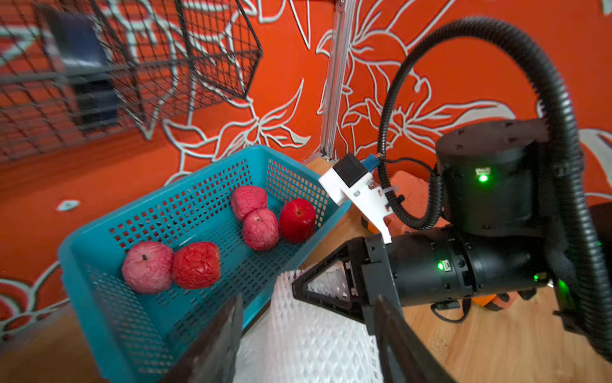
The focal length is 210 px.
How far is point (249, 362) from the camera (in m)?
0.245
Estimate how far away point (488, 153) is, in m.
0.128
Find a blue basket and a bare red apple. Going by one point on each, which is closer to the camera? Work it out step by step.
Blue basket: at (141, 331), depth ~ 25.9 cm
Bare red apple: at (298, 214), depth ~ 39.9 cm
Compare the depths: 25.9 < 39.9
Answer: blue basket
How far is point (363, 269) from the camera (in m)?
0.155
